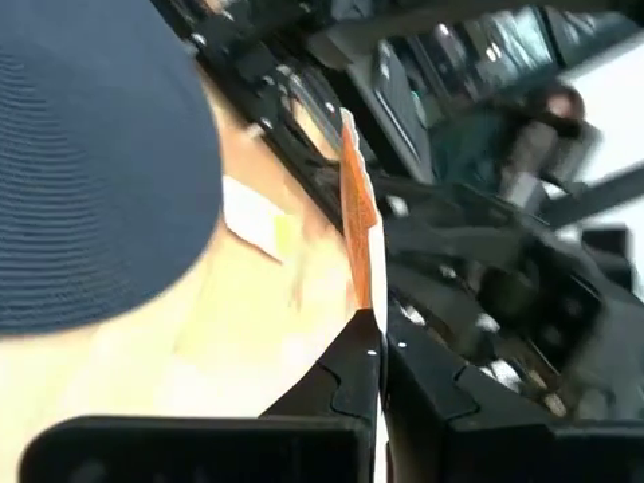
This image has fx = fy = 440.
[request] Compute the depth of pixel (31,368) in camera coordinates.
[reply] 209 millimetres
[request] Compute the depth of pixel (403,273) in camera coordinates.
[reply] 223 millimetres
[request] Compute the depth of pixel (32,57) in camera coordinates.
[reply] 280 millimetres
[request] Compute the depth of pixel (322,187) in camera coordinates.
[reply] 559 millimetres
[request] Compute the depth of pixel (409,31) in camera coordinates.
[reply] 400 millimetres
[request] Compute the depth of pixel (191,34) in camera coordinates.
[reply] 442 millimetres
